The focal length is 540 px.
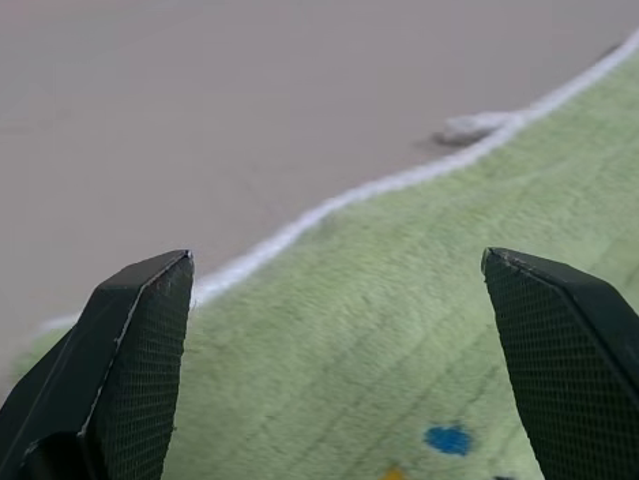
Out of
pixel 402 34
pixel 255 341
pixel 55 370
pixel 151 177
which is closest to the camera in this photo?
pixel 55 370

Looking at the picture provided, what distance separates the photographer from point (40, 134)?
246 millimetres

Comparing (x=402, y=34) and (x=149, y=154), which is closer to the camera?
(x=149, y=154)

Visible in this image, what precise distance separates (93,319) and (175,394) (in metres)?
0.027

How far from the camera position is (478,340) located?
0.165 metres

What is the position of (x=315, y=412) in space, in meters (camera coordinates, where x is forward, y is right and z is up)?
(0.150, -0.001, -0.048)

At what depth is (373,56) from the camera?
0.316 m

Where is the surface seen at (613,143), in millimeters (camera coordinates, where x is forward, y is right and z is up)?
(245, 132, 43)

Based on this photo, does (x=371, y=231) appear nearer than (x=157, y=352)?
No

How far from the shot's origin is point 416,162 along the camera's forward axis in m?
0.240

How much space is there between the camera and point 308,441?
14.5 cm

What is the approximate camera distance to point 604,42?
34.0 cm

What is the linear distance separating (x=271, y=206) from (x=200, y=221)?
0.093 feet

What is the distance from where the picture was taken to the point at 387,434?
14.7cm

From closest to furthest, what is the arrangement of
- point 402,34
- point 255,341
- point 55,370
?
point 55,370, point 255,341, point 402,34

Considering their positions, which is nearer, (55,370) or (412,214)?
(55,370)

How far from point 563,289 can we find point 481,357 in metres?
0.087

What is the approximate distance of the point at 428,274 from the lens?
0.180 m

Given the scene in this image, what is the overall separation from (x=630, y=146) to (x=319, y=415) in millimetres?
191

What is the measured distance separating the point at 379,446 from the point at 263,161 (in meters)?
0.135

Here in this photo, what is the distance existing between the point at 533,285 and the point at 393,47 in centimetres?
27.0

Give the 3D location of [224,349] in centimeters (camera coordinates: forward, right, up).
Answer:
(16.2, -2.9, -3.3)

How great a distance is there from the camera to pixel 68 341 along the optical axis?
0.068 metres
